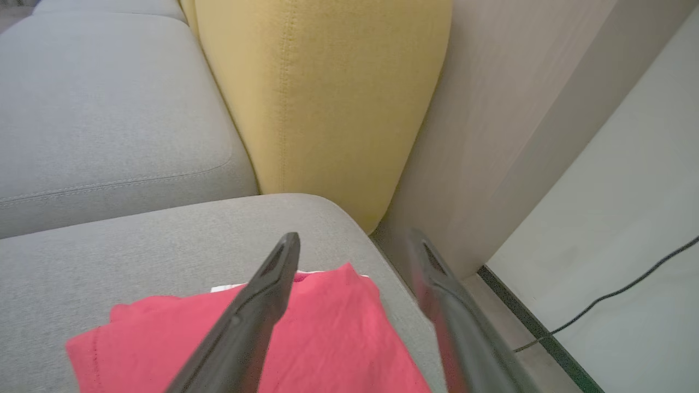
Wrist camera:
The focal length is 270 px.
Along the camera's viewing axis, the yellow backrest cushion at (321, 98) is 39.2 centimetres out.
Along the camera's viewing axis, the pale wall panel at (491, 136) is 46.3 centimetres out.
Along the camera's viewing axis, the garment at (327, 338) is 18.7 centimetres out.
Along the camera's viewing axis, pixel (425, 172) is 59.5 centimetres out.
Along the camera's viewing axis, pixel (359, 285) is 23.2 centimetres out.
